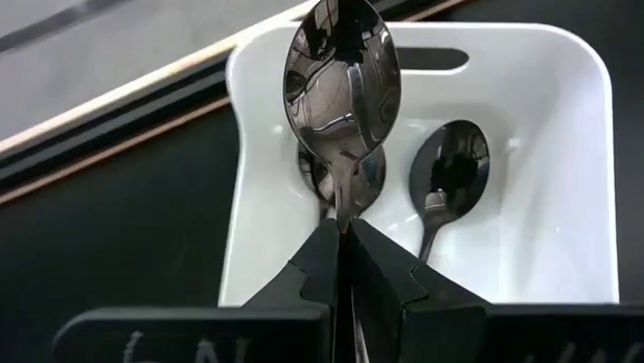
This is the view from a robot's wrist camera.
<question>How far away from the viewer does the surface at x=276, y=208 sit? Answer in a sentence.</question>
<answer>The camera sees the surface at x=276, y=208 at a depth of 18.4 centimeters.</answer>
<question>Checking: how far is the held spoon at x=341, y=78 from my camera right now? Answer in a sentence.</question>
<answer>Seen from the camera, the held spoon at x=341, y=78 lies at a depth of 10.2 centimeters.</answer>
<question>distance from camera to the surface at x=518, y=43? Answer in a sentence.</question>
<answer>The z-distance from the camera to the surface at x=518, y=43 is 14.0 centimeters.</answer>
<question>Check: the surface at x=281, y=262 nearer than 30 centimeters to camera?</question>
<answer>yes</answer>
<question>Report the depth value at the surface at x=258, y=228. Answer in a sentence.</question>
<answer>The z-distance from the camera to the surface at x=258, y=228 is 17.4 centimeters.</answer>
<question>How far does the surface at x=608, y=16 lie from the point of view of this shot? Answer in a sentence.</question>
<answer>Along the camera's viewing axis, the surface at x=608, y=16 is 20.2 centimeters out.</answer>
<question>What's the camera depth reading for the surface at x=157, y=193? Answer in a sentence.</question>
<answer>By my estimate, the surface at x=157, y=193 is 24.3 centimeters from the camera.</answer>
